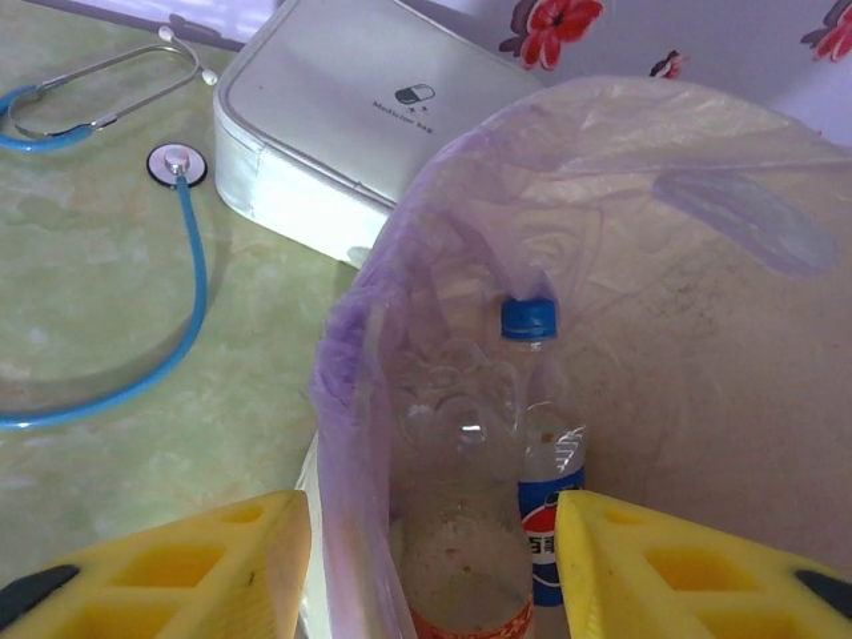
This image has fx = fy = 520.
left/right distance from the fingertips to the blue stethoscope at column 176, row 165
From here, 0.214 m left.

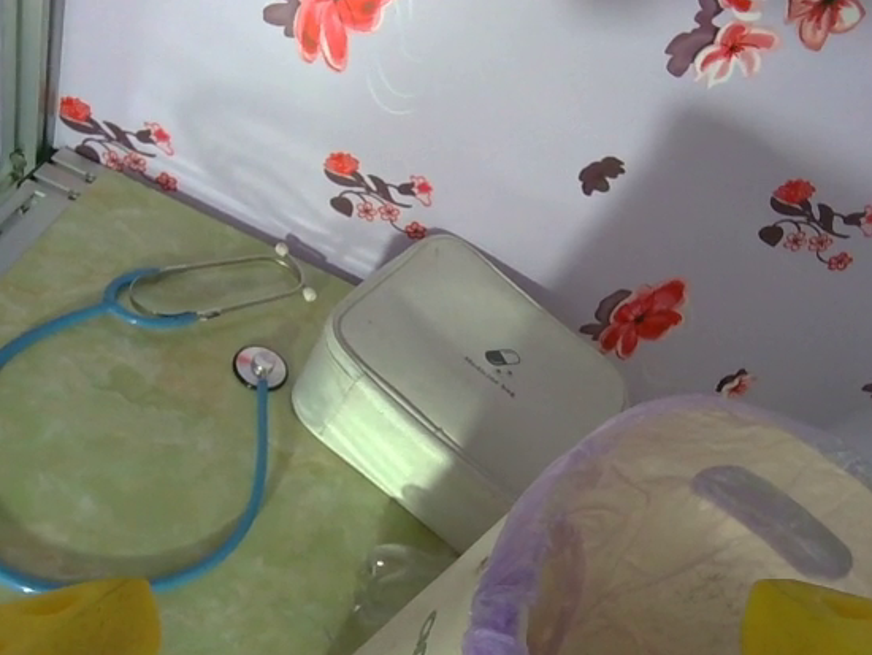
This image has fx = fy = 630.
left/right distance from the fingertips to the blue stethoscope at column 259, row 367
From here, 0.159 m left.

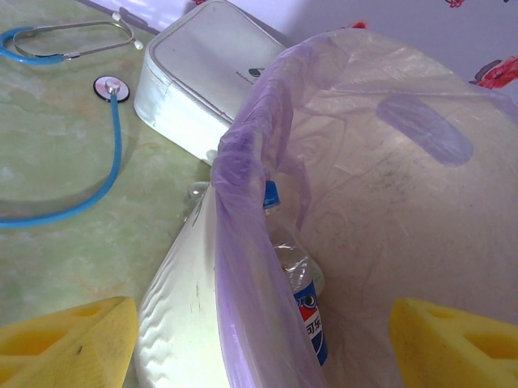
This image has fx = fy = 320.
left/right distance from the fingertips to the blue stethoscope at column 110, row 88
From here, 0.208 m left.

